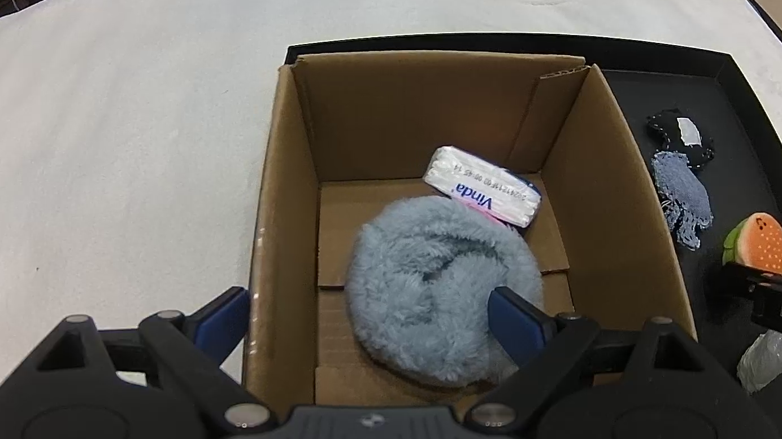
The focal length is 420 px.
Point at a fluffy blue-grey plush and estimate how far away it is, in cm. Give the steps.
Position in the image: (430, 260)
Edges: (404, 373), (475, 211)
Span in pixels = √((475 - 404)² + (373 - 211)²) = 177 px
True span ≈ 6.9 cm
Depth = focal length · true span / span in pixels = 420 · 6.9 / 177 = 16.4 cm
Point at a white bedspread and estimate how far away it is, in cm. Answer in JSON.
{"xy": [97, 127], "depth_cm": 32.5}
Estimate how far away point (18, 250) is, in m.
0.26
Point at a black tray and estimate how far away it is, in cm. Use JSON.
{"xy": [650, 77], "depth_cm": 30.2}
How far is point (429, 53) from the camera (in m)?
0.18
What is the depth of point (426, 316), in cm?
15.2
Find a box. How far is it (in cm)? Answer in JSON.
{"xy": [357, 122], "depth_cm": 21.4}
